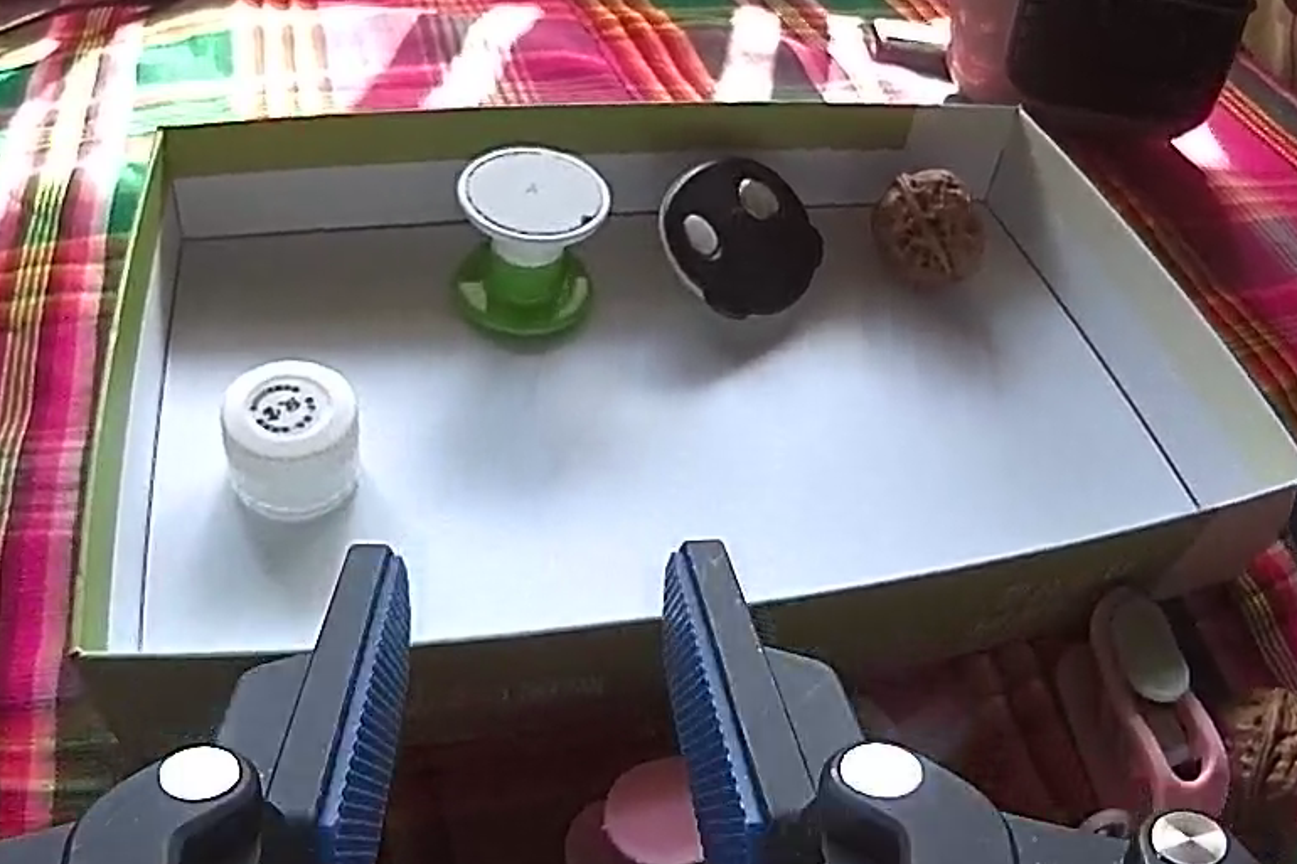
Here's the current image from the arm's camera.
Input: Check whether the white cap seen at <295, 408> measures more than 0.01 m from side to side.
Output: Yes.
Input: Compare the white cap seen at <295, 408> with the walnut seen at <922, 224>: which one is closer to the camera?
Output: The white cap.
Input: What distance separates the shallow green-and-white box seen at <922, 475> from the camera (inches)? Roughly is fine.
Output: Roughly 9 in.
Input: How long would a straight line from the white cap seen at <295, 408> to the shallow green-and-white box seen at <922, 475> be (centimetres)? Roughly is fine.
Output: Roughly 13 cm.
